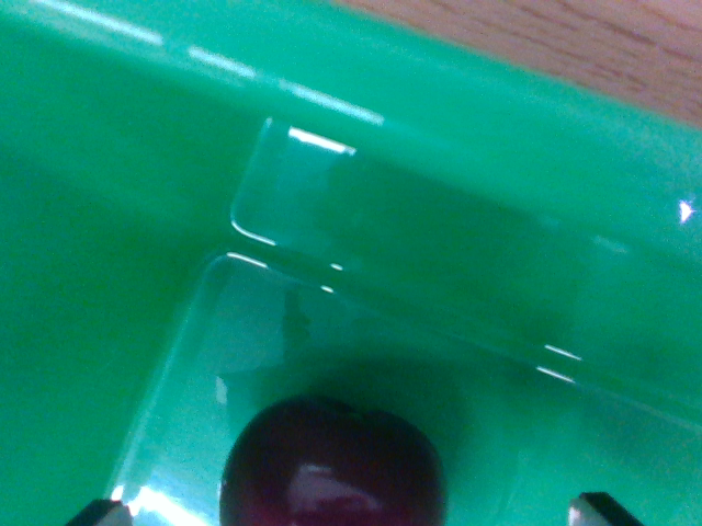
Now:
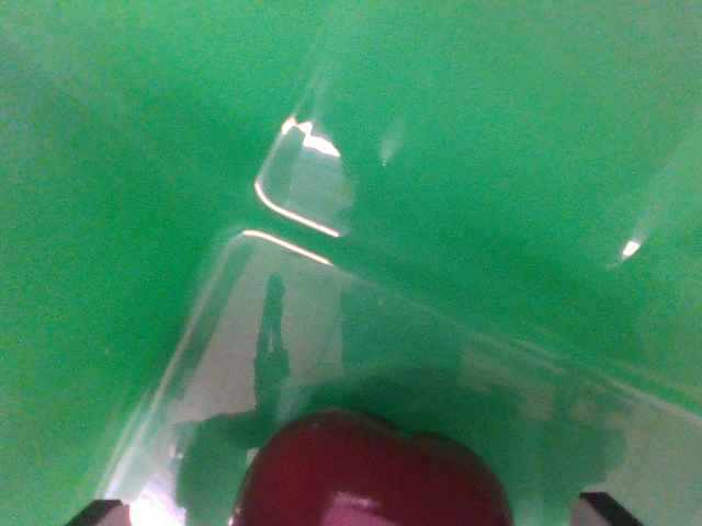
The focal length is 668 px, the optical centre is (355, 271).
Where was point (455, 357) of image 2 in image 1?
[401, 349]
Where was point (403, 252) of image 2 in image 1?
[354, 265]
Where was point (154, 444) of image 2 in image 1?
[157, 433]
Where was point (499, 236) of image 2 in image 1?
[432, 248]
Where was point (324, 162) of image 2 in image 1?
[285, 193]
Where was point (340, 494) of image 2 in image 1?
[302, 464]
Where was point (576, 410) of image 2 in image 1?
[500, 387]
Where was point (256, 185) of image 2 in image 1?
[229, 216]
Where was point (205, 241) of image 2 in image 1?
[189, 265]
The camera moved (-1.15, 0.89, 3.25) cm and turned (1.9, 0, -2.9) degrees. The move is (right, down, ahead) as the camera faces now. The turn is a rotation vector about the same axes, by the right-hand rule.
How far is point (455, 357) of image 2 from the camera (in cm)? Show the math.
Same point in image 1: (401, 349)
Lens distortion: small
Without the rotation = (401, 349) rotated by (-1.9, 0, 2.9) degrees = (397, 374)
Parallax in x = 397 - 455 = -58 px
Pixels from centre = 397 - 355 = 42 px
Depth = (focal length × move right - pixels from centre × move ahead) / parallax = (668 × (-1.15) - 42 × 3.25) / (-58) = (-768.2 - 136.5) / (-58) = -904.7 / (-58) = 15.6 cm
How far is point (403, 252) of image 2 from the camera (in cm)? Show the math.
Same point in image 1: (354, 265)
Lens distortion: small
Without the rotation = (354, 265) rotated by (-1.9, 0, 2.9) degrees = (354, 287)
Parallax in x = 354 - 403 = -49 px
Pixels from centre = 354 - 355 = -1 px
Depth = (focal length × move right - pixels from centre × move ahead) / parallax = (668 × (-1.15) - (-1) × 3.25) / (-49) = (-768.2 - (-3.25)) / (-49) = -764.95 / (-49) = 15.6 cm
